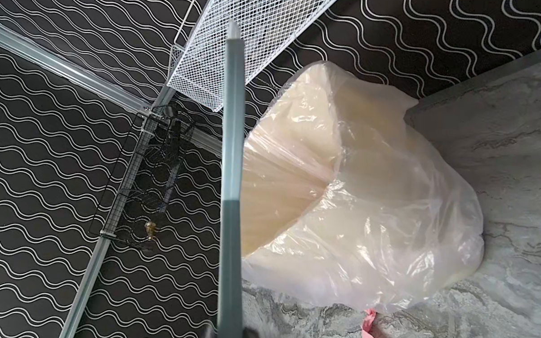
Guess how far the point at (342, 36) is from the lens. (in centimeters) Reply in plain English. Seen from the camera, the point at (342, 36) lies at a depth of 55.0 cm.
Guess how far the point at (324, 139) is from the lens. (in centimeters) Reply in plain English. Seen from the camera, the point at (324, 139) lies at a depth of 46.8 cm.
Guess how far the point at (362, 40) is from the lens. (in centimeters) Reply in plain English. Seen from the camera, the point at (362, 40) lies at a depth of 54.8 cm.
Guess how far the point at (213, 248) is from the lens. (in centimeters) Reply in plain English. Seen from the camera, the point at (213, 248) lies at a depth of 93.6 cm.
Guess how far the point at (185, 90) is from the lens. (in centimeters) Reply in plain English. Seen from the camera, the point at (185, 90) lies at a depth of 52.5 cm.
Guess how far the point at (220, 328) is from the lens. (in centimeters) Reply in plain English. Seen from the camera, the point at (220, 328) lies at a depth of 8.3 cm.
